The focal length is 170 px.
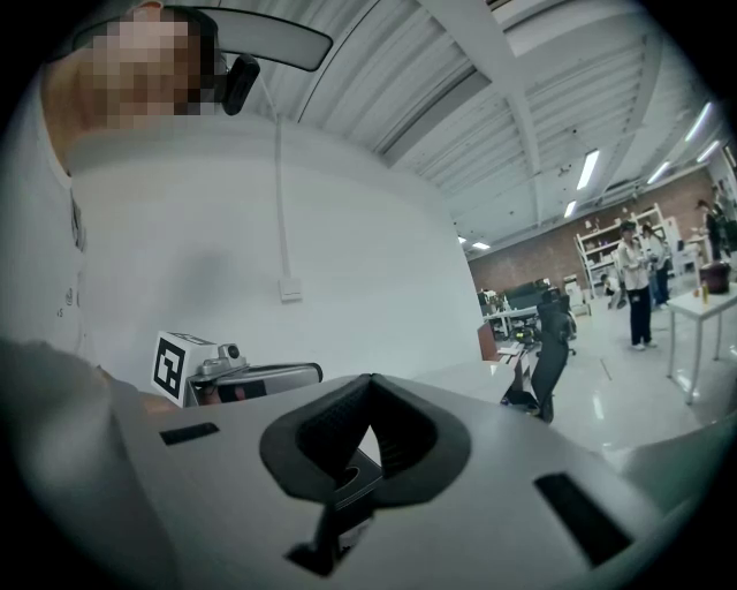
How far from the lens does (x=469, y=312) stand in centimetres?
159.9

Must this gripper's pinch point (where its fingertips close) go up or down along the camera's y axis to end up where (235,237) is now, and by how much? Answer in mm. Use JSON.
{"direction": "up", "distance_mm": 281}

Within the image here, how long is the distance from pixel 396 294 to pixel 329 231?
1.710 feet

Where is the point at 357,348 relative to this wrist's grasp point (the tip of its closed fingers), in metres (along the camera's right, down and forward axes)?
(-0.053, 0.199, 0.679)

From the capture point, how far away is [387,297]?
3.202ft

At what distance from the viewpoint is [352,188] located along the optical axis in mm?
1040

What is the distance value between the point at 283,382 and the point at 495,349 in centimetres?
230.0

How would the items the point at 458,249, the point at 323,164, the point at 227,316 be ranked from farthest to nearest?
the point at 458,249, the point at 323,164, the point at 227,316

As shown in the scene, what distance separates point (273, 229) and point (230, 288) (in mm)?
312

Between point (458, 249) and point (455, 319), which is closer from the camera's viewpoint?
point (455, 319)

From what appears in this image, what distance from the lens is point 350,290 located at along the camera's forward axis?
840 millimetres

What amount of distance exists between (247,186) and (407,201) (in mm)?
1241

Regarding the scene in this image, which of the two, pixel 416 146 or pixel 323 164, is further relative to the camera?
pixel 416 146

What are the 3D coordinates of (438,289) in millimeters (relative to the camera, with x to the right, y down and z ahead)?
(540, -39, 1326)

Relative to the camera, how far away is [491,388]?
55.9 centimetres

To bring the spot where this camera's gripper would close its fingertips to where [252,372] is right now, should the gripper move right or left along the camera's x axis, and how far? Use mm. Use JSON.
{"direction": "left", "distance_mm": 116}

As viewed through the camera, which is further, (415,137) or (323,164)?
(415,137)

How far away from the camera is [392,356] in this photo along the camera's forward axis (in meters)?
0.89

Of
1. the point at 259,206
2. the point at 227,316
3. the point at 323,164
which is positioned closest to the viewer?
the point at 227,316

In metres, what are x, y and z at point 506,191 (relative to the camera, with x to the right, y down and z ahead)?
(2.327, -1.765, 2.260)

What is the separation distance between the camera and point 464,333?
4.742 ft

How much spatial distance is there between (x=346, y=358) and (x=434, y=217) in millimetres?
1638

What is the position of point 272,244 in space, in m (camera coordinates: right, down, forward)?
(-0.415, -0.211, 0.662)

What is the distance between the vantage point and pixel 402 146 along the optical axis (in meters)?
1.22

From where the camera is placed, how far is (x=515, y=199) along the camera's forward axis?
2.51 meters

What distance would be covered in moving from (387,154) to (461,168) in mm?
1070

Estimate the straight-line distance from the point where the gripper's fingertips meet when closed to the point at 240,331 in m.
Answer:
0.62
